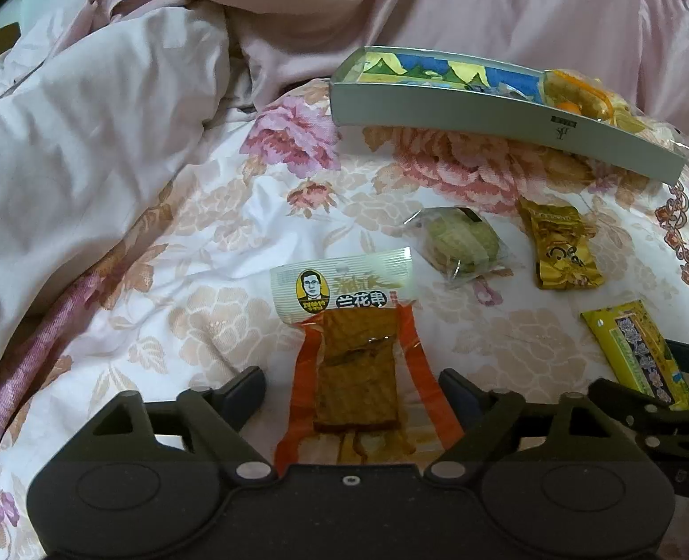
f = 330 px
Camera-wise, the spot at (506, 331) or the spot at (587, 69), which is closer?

The spot at (506, 331) is nearer.

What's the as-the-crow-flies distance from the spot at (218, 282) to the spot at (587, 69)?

~70.0 cm

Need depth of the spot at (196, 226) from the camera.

25.3 cm.

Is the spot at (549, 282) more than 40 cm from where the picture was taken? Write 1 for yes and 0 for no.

0

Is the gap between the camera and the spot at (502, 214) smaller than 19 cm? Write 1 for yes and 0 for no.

0

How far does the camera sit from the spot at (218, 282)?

It's about 18.8 cm away.

